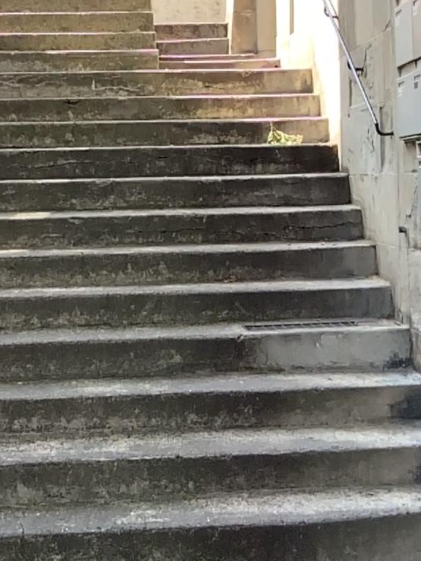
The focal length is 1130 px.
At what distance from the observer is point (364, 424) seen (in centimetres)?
448

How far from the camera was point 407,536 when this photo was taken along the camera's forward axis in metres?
4.10

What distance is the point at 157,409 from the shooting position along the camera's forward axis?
4.60m

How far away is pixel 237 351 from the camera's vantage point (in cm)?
490

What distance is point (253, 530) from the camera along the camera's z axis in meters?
3.99

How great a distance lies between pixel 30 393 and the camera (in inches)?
181
